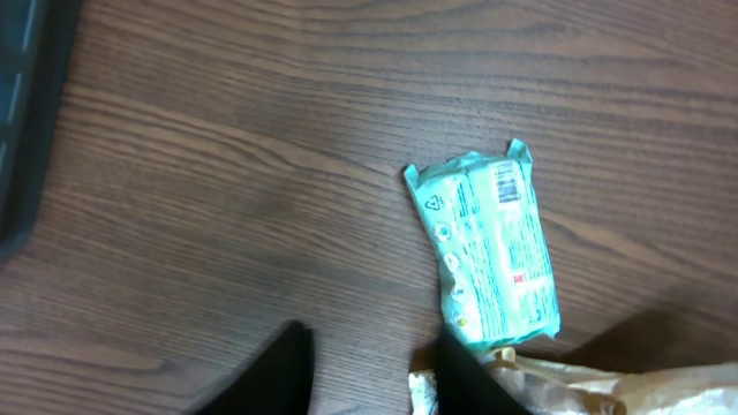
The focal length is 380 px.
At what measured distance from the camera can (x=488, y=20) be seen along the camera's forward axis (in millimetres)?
239

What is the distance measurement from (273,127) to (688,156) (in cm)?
27.9

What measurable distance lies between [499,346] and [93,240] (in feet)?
0.884

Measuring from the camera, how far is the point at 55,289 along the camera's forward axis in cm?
24.3

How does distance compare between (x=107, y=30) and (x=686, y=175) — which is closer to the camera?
(x=107, y=30)

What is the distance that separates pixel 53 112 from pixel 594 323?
1.236 feet

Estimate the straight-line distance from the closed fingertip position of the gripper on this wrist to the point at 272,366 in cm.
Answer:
3.2

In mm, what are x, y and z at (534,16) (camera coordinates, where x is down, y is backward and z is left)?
(-124, -240, -106)

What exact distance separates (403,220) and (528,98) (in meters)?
0.115

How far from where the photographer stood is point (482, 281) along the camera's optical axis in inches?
8.89

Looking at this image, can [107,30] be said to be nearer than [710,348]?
Yes

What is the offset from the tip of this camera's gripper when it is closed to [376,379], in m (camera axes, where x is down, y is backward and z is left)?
(0.085, -0.162, -0.005)

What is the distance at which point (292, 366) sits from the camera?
74 mm

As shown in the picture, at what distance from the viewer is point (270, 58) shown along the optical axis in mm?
235

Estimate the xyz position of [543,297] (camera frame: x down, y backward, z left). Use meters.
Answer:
(0.055, -0.231, -0.107)

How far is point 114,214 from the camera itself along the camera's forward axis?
24.0 cm

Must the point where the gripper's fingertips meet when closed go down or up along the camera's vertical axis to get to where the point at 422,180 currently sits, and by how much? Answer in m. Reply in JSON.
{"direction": "up", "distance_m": 0.051}

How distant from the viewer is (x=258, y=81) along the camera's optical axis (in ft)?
0.774

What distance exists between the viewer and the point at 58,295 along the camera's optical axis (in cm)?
24.3

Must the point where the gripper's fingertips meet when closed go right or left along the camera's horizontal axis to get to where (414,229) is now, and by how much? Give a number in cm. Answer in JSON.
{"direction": "right", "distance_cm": 3.0}

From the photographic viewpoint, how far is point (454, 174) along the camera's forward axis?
8.91 inches

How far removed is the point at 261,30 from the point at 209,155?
0.278 feet

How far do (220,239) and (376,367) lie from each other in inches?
5.35

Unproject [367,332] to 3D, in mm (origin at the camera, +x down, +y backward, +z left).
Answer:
(84, -254, 2)
